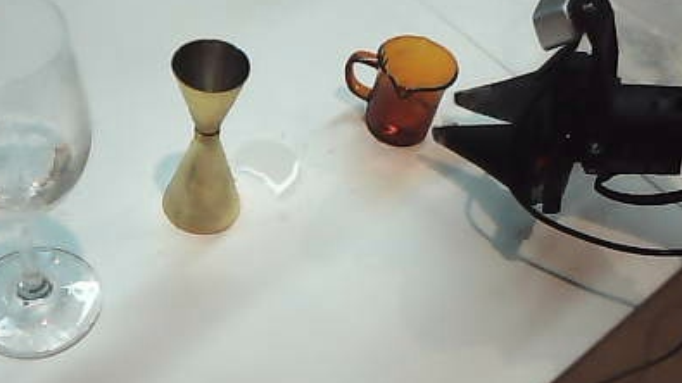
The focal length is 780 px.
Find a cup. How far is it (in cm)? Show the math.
Position in the image: (416, 68)
Edge pixels: (369, 129), (418, 37)
Size in the image = √((418 − 369)² + (129 − 37)²) = 104 px
Actual size ≈ 7.5 cm
Depth = focal length × actual size ÷ size in the image = 780 × 7.5 ÷ 104 = 56.2 cm
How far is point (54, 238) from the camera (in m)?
0.491
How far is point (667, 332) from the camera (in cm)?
132.2
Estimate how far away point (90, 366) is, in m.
0.442
